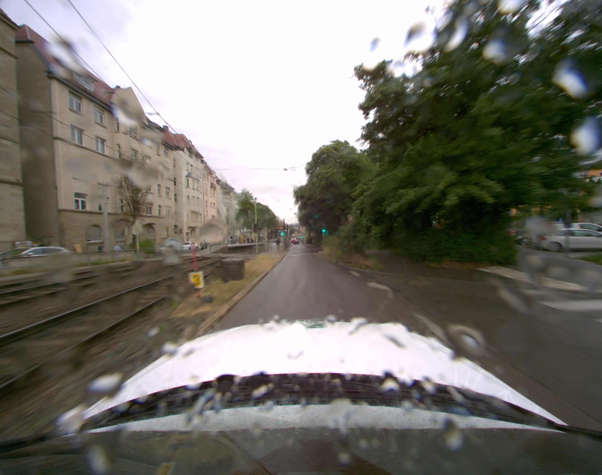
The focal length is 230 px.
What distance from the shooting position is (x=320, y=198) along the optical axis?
27.8 meters

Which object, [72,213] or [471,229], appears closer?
[471,229]

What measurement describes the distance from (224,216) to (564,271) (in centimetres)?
6847

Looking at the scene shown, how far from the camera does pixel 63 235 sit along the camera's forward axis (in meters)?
21.5

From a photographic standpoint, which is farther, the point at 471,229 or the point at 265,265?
the point at 265,265

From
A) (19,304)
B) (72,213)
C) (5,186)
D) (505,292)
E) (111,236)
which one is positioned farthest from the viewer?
(111,236)

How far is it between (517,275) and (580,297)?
76.6 inches

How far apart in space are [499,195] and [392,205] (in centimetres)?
314

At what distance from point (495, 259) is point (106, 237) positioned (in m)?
30.6

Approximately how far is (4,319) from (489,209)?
46.0 feet

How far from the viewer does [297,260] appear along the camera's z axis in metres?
16.9

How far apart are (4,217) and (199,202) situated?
31629 millimetres

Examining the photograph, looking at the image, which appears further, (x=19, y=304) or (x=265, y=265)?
(x=265, y=265)

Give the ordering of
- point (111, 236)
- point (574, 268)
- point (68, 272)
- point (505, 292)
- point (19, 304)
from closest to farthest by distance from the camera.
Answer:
point (505, 292), point (19, 304), point (574, 268), point (68, 272), point (111, 236)

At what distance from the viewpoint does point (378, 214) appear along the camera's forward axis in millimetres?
12680

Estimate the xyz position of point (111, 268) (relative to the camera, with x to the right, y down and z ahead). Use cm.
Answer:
(-1120, 187, 1300)

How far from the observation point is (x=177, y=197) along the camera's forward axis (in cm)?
4316

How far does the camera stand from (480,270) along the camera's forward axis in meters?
7.89

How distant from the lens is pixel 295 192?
113 feet

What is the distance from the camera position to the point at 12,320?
491 centimetres

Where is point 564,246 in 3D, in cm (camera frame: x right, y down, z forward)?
(1683, 68, 1464)

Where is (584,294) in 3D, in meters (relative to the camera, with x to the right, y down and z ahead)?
(6.46, 1.32, 5.20)

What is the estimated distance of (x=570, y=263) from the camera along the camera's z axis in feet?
28.3
